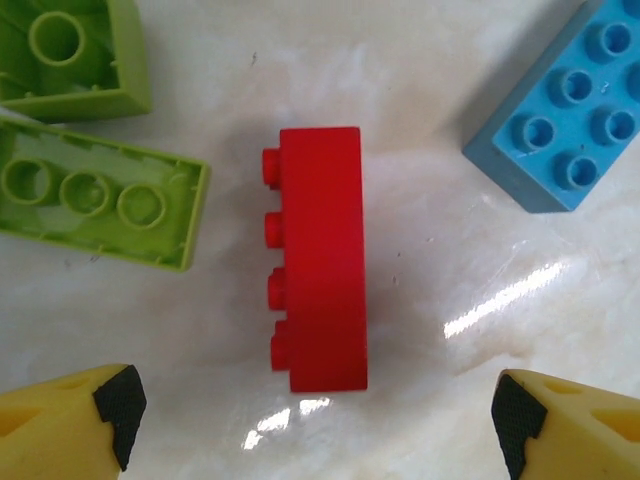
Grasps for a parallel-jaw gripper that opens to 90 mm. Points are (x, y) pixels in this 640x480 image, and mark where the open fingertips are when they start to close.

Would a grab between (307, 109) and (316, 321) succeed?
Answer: No

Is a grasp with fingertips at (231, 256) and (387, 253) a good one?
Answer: Yes

